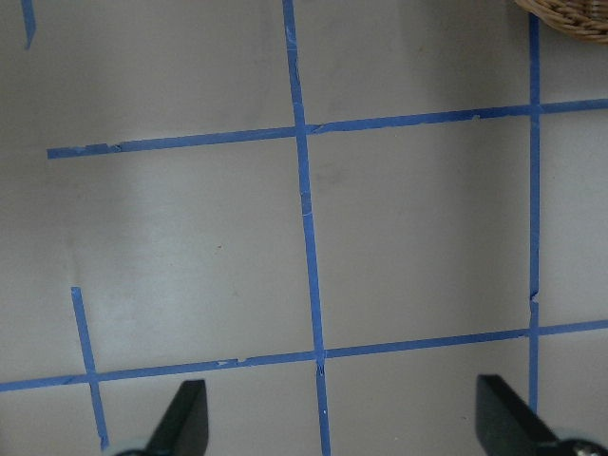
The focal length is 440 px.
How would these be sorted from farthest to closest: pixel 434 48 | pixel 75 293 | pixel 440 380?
pixel 440 380 → pixel 75 293 → pixel 434 48

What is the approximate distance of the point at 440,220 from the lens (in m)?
0.462

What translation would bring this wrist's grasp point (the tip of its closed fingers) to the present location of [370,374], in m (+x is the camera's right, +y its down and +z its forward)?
(0.060, 0.104, 0.331)

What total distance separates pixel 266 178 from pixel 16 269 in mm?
272

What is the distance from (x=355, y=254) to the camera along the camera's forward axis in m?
0.465

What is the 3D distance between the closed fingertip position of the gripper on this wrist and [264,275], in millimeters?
308

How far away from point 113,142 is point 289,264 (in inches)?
8.36

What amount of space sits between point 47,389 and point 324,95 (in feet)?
1.400

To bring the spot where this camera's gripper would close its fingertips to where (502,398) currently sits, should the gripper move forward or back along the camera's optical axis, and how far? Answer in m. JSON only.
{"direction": "back", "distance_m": 0.034}

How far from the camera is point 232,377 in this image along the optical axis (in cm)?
48.3

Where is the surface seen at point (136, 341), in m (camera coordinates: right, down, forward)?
(-0.180, 0.119, 0.470)

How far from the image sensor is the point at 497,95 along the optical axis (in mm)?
440

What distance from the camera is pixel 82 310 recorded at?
460 mm

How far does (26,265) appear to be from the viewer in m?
0.449

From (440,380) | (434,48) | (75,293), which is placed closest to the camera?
(434,48)

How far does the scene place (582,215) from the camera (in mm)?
469

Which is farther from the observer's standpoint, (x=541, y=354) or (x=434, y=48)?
(x=541, y=354)

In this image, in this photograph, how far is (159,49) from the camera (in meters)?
0.417

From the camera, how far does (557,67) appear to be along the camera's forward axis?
43.7 cm

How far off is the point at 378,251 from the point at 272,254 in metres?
0.112

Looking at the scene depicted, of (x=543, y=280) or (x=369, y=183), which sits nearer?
(x=369, y=183)

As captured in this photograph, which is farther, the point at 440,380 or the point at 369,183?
the point at 440,380

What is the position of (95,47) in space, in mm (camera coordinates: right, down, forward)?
(-198, -172, 414)

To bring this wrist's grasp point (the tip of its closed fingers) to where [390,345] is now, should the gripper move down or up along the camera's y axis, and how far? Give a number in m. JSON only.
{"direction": "down", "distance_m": 0.070}

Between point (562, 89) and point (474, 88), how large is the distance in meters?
0.091

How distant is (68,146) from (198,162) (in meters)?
0.125

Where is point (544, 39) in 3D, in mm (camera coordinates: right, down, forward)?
(235, -187, 431)
